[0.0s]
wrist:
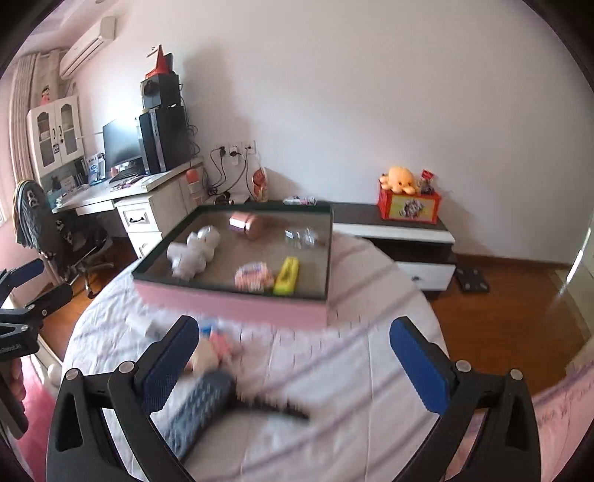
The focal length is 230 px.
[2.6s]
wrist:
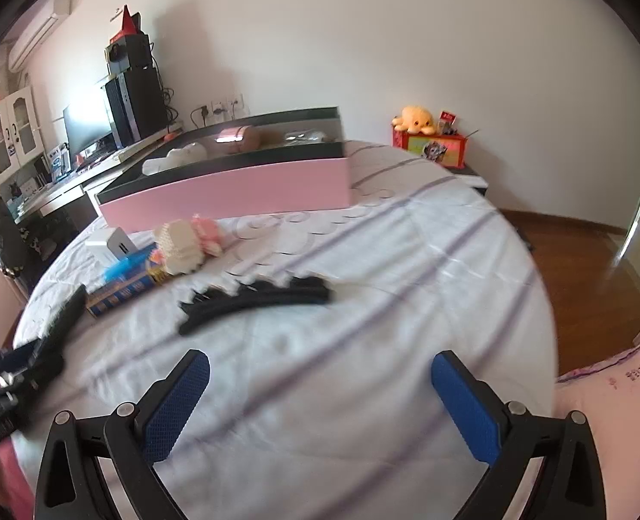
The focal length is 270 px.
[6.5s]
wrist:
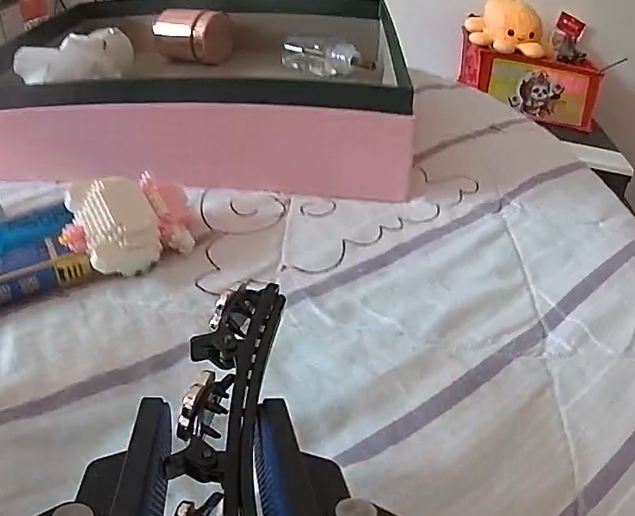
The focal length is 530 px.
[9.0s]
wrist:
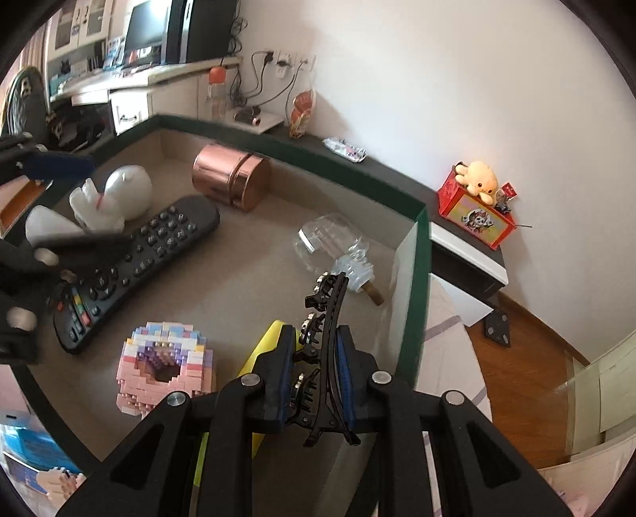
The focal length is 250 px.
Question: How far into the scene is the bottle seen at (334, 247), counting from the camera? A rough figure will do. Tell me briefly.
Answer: Approximately 6 inches.

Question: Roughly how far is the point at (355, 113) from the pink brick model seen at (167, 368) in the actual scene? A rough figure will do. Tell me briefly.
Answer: About 43 inches.

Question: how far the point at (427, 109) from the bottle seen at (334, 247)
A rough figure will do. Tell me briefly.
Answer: ~38 inches

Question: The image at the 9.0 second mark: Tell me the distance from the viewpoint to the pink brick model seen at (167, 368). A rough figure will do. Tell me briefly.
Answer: 4 inches.

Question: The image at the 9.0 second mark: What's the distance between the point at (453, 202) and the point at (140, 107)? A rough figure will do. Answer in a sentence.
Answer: That's roughly 48 inches.

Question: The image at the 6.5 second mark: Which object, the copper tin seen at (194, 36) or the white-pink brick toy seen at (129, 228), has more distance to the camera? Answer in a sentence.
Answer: The copper tin sits farther back.

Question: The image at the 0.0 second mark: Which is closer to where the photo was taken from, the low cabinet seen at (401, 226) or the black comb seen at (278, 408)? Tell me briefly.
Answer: The black comb, it seems.

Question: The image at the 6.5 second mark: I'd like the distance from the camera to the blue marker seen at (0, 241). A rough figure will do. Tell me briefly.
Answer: Roughly 8 inches.

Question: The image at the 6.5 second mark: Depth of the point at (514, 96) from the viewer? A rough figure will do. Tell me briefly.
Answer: About 45 inches from the camera.

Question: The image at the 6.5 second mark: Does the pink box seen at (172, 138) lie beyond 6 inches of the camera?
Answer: Yes

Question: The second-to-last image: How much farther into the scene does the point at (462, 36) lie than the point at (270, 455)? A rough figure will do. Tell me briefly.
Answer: 46 inches.

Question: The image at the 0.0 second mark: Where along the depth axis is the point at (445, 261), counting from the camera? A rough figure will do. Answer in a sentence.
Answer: I'd say 40 inches.

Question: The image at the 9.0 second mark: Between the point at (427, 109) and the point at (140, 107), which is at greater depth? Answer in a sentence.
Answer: The point at (427, 109) is further.

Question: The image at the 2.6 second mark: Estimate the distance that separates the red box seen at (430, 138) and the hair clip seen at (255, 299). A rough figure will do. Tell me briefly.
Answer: ~45 inches

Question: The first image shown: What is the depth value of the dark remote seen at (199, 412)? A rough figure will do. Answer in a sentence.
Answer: I'd estimate 6 inches.

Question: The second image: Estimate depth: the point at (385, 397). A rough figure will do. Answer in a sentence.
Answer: Its depth is about 4 inches.

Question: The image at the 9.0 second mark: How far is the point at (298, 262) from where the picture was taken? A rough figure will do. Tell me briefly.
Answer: Maybe 7 inches.

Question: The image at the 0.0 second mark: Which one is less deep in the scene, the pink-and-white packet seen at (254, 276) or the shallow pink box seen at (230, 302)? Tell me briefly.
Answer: The shallow pink box, I think.

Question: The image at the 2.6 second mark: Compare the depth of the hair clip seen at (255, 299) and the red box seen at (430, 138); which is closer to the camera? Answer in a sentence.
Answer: The hair clip is in front.

